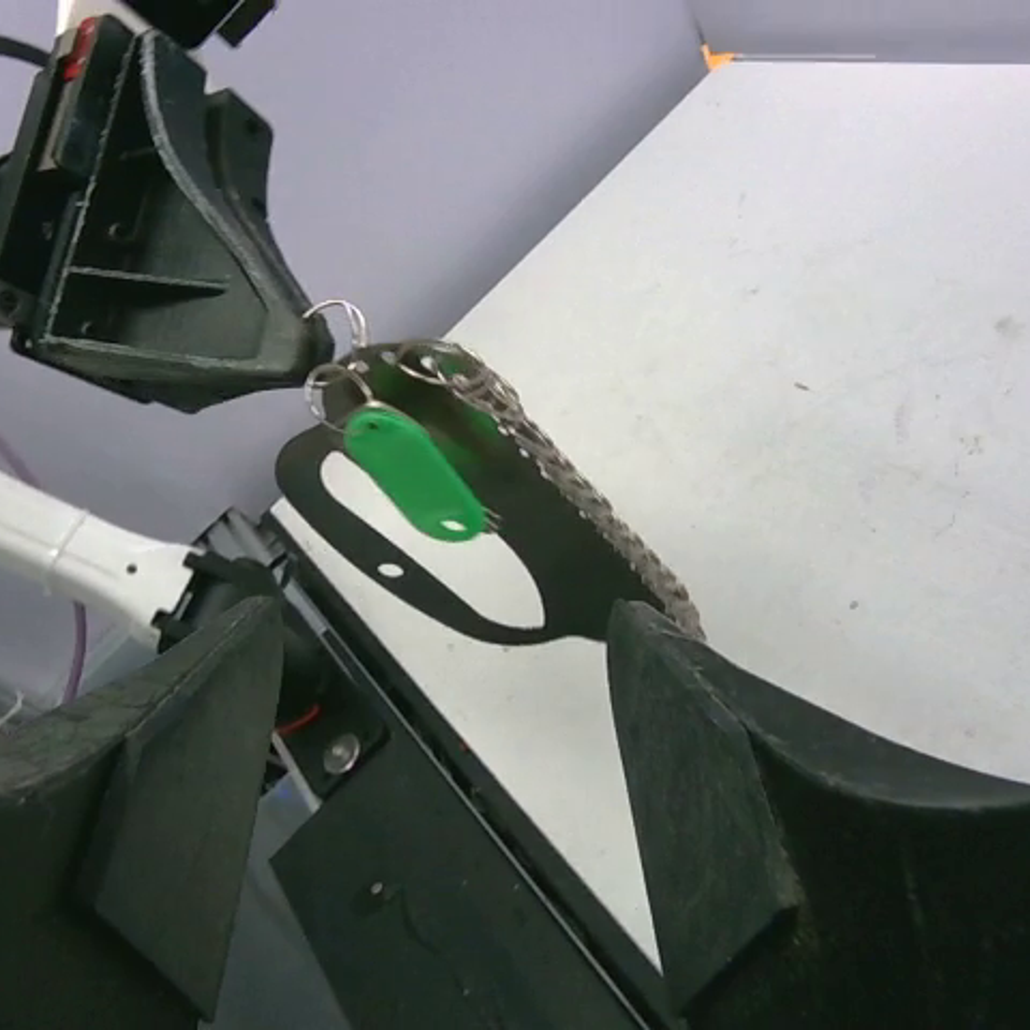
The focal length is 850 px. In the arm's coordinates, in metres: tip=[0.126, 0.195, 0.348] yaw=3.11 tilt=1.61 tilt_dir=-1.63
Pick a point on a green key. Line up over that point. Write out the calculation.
Green key: at (389, 445)
Where the gripper would land: (860, 1015)
Gap right in the picture: about -0.019 m
Gap up in the picture: about 0.061 m
Picture right, in the arm's axes = (cos(yaw), sin(yaw)) = (cos(3.11), sin(3.11)) = (-1.000, 0.032)
Picture up, in the arm's axes = (-sin(yaw), cos(yaw)) = (-0.032, -1.000)
Move = gap right * picture right + gap up * picture up = -0.019 * (-1.000, 0.032) + 0.061 * (-0.032, -1.000) = (0.017, -0.062) m
New position = tip + move = (0.126, 0.195) + (0.017, -0.062) = (0.143, 0.133) m
Distance to move = sqrt(0.017^2 + (-0.062)^2) = 0.064 m
Lined up already (within 0.02 m)? 0.064 >= 0.02, so no
